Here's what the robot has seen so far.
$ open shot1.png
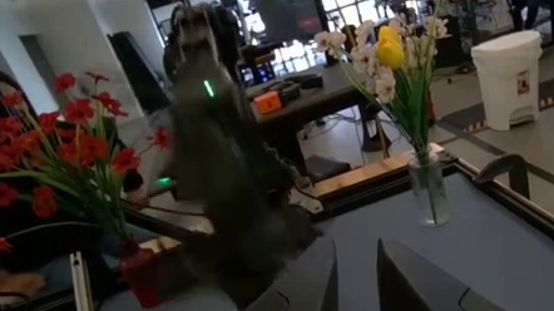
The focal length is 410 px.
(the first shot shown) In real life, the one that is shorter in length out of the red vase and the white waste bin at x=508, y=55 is the red vase.
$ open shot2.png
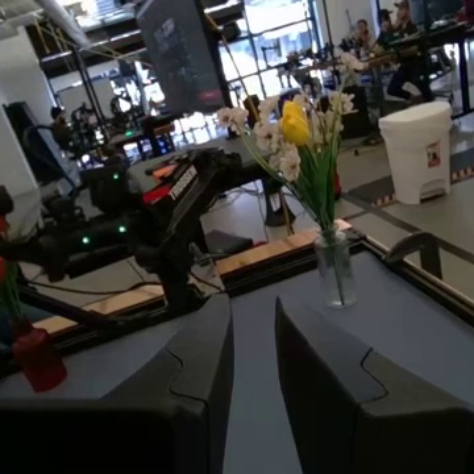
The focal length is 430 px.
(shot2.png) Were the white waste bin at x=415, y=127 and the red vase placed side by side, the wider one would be the white waste bin.
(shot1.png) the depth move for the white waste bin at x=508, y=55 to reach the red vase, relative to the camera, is closer
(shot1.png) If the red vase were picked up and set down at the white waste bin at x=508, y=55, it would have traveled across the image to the right.
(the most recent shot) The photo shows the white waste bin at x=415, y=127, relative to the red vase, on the right.
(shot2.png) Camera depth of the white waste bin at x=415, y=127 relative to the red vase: farther.
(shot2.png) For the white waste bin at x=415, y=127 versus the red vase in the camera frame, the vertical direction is up.
